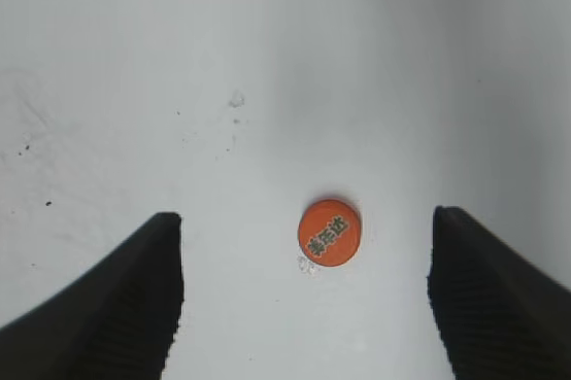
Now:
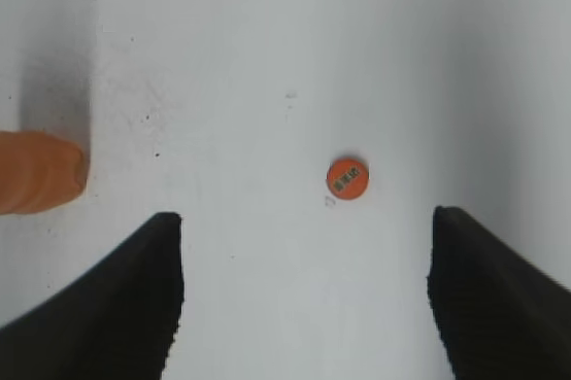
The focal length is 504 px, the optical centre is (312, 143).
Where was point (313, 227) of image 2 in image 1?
[283, 301]
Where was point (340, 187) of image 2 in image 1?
[320, 249]
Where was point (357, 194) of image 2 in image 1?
[345, 257]
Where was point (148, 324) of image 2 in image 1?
on the gripper
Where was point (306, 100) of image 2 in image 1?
[261, 113]
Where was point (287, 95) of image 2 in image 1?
[231, 107]
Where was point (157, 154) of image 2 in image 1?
[48, 203]
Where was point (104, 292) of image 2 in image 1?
on the gripper
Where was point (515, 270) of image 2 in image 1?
on the gripper
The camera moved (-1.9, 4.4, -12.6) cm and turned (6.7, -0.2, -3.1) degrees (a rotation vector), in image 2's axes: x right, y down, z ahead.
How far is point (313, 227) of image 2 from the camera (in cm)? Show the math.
Match in image 1: (283, 301)
Lens distortion: small
With the camera's turn undone = (283, 301) rotated by (-6.7, 0.2, 3.1) degrees = (273, 367)
Shift in y = 367 - 227 = 140 px
Pixels from centre = 367 - 143 = 224 px
Depth = (focal length × move down - pixels from centre × move ahead) / shift = (504 × 4.4 - 224 × (-12.6)) / 140 = (2217.6 - (-2822.4)) / 140 = 5040 / 140 = 36.0 cm
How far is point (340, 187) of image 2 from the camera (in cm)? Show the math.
Match in image 1: (320, 249)
Lens distortion: small
With the camera's turn undone = (320, 249) rotated by (-6.7, 0.2, 3.1) degrees = (314, 313)
Shift in y = 313 - 187 = 126 px
Pixels from centre = 313 - 143 = 170 px
Depth = (focal length × move down - pixels from centre × move ahead) / shift = (504 × 4.4 - 170 × (-12.6)) / 126 = (2217.6 - (-2142)) / 126 = 4359.6 / 126 = 34.6 cm
